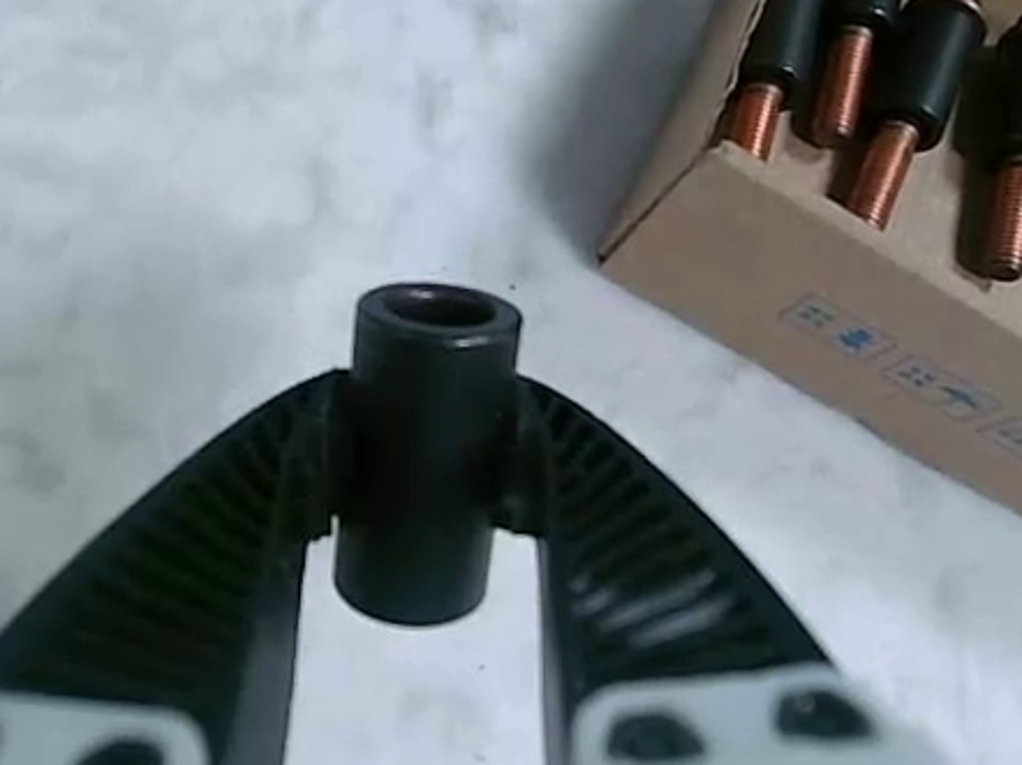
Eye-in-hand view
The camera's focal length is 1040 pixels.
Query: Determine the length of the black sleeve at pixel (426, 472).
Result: Roughly 1.6 inches.
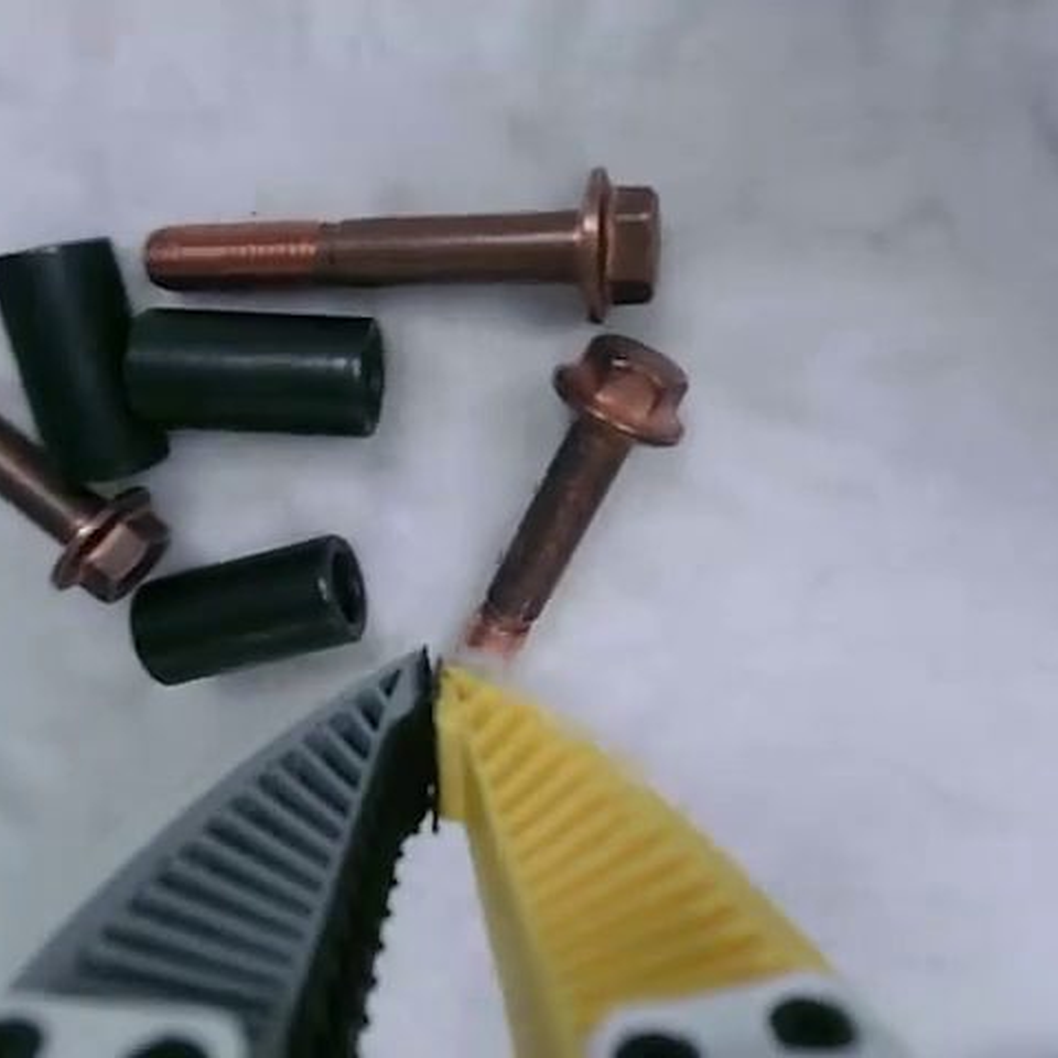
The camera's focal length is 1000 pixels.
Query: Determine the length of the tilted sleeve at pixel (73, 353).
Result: Roughly 1.3 inches.
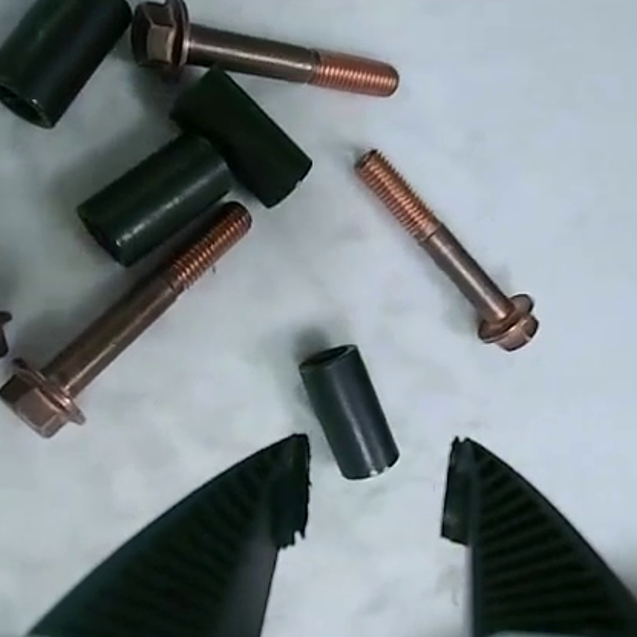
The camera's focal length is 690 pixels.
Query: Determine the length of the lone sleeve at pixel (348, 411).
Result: Roughly 1.4 inches.
